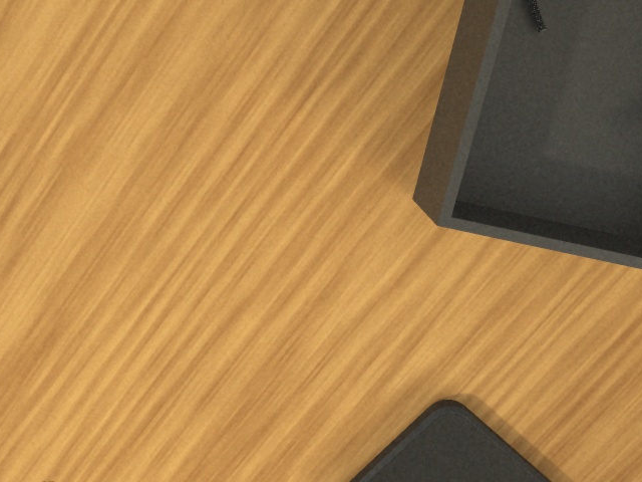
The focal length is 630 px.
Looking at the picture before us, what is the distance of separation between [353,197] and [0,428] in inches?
6.43

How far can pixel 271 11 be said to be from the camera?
20.6 centimetres

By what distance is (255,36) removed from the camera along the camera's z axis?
0.681 feet

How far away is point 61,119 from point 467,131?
135mm

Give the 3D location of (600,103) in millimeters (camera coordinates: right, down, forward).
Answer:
(94, -46, 213)

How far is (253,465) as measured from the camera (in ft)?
0.811

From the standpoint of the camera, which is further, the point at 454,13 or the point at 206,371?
the point at 206,371

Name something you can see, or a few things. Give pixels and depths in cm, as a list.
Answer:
- tray (587, 132): 21.5 cm

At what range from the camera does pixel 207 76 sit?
21.0 cm

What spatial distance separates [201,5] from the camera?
8.05 inches

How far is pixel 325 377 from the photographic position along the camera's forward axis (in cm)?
23.9

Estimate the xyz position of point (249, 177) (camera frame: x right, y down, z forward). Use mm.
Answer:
(-25, -22, 219)

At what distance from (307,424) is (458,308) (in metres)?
0.073

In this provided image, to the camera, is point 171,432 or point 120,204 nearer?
point 120,204

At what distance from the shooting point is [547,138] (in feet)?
0.707

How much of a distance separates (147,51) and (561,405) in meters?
0.199

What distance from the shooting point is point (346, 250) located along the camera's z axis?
226 millimetres
